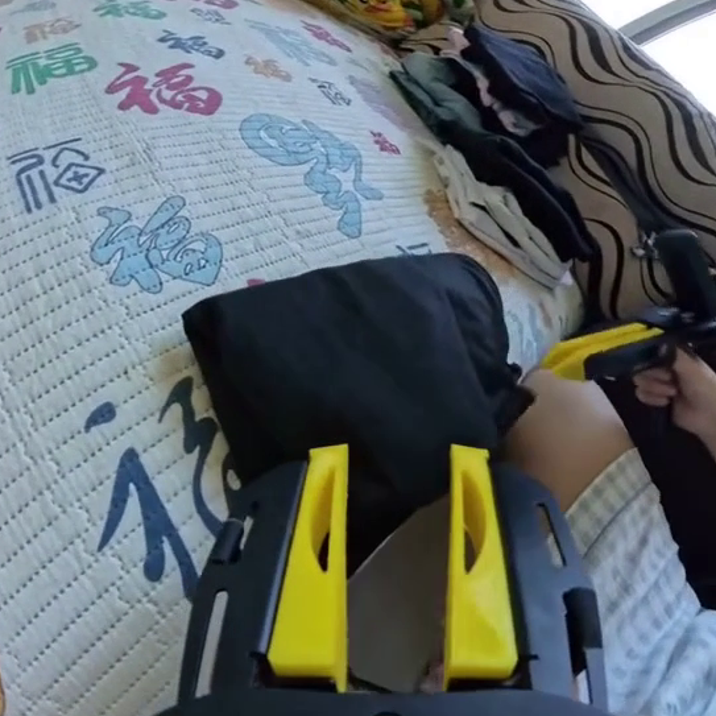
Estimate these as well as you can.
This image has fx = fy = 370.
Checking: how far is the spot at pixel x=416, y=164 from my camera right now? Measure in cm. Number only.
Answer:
50.8
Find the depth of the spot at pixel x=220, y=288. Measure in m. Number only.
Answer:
0.240
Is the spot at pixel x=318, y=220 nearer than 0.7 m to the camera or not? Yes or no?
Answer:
Yes
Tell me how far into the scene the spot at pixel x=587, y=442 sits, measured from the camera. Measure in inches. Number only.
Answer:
13.4
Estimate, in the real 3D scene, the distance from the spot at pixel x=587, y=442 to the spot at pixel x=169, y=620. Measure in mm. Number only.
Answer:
400
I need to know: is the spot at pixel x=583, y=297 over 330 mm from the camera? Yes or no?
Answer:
Yes
